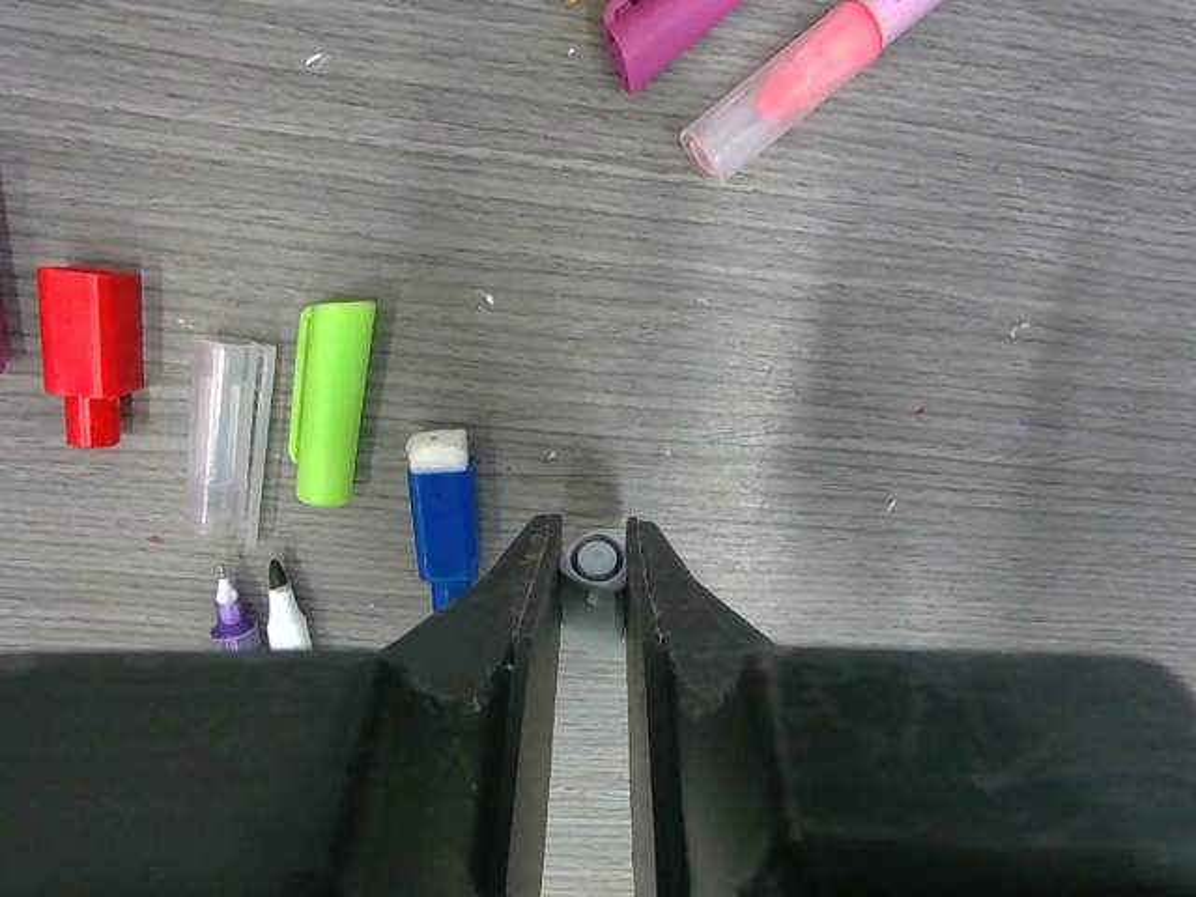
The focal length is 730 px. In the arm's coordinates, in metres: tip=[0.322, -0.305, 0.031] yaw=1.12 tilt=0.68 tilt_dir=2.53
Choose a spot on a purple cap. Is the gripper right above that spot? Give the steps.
Purple cap: at (649, 32)
Spot straight below the gripper: (587, 534)
Gap right in the picture ~ 0.010 m
Gap up in the picture ~ 0.094 m
Picture right, in the arm's axes = (cos(yaw), sin(yaw)) = (cos(1.12), sin(1.12)) = (0.436, 0.900)
Picture up, in the arm's axes = (-sin(yaw), cos(yaw)) = (-0.900, 0.436)
Move = gap right * picture right + gap up * picture up = 0.010 * (0.436, 0.900) + 0.094 * (-0.900, 0.436) = (-0.080, 0.050) m
New position = tip + move = (0.322, -0.305) + (-0.080, 0.050) = (0.242, -0.255) m
Length of the move = sqrt((-0.080)**2 + 0.050**2) = 0.094 m
Lined up (within 0.02 m)? 0.094 >= 0.02, so no
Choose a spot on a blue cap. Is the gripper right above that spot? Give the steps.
Blue cap: at (445, 524)
Spot straight below the gripper: (587, 534)
Gap right in the picture ~ -0.029 m
Gap up in the picture ~ 0.002 m
Picture right, in the arm's axes = (cos(yaw), sin(yaw)) = (cos(1.12), sin(1.12)) = (0.436, 0.900)
Picture up, in the arm's axes = (-sin(yaw), cos(yaw)) = (-0.900, 0.436)
Move = gap right * picture right + gap up * picture up = -0.029 * (0.436, 0.900) + 0.002 * (-0.900, 0.436) = (-0.014, -0.025) m
New position = tip + move = (0.322, -0.305) + (-0.014, -0.025) = (0.308, -0.330) m
Length of the move = sqrt((-0.014)**2 + (-0.025)**2) = 0.029 m
Lined up (within 0.02 m)? 0.029 >= 0.02, so no
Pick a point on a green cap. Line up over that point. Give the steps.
Green cap: at (333, 327)
Spot straight below the gripper: (587, 534)
Gap right in the picture ~ -0.048 m
Gap up in the picture ~ 0.041 m
Picture right, in the arm's axes = (cos(yaw), sin(yaw)) = (cos(1.12), sin(1.12)) = (0.436, 0.900)
Picture up, in the arm's axes = (-sin(yaw), cos(yaw)) = (-0.900, 0.436)
Move = gap right * picture right + gap up * picture up = -0.048 * (0.436, 0.900) + 0.041 * (-0.900, 0.436) = (-0.058, -0.025) m
New position = tip + move = (0.322, -0.305) + (-0.058, -0.025) = (0.264, -0.330) m
Length of the move = sqrt((-0.058)**2 + (-0.025)**2) = 0.063 m
Lined up before moving (within 0.02 m)? 0.063 >= 0.02, so no
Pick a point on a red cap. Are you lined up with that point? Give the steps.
Red cap: at (94, 369)
Spot straight below the gripper: (587, 534)
Gap right in the picture ~ -0.092 m
Gap up in the picture ~ 0.033 m
Picture right, in the arm's axes = (cos(yaw), sin(yaw)) = (cos(1.12), sin(1.12)) = (0.436, 0.900)
Picture up, in the arm's axes = (-sin(yaw), cos(yaw)) = (-0.900, 0.436)
Move = gap right * picture right + gap up * picture up = -0.092 * (0.436, 0.900) + 0.033 * (-0.900, 0.436) = (-0.070, -0.068) m
New position = tip + move = (0.322, -0.305) + (-0.070, -0.068) = (0.252, -0.373) m
Length of the move = sqrt((-0.070)**2 + (-0.068)**2) = 0.098 m
Lined up (within 0.02 m)? 0.098 >= 0.02, so no
